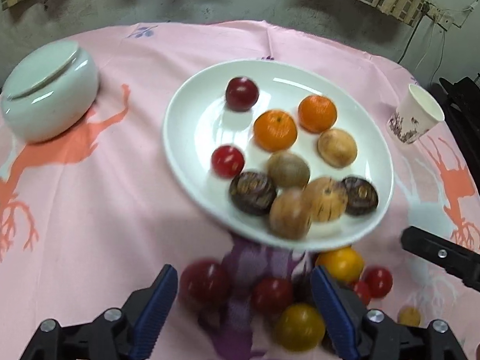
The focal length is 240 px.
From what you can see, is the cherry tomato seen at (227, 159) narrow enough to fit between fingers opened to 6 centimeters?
Yes.
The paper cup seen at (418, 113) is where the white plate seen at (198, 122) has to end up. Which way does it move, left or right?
Right.
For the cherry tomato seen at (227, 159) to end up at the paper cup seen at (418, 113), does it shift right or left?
Right.
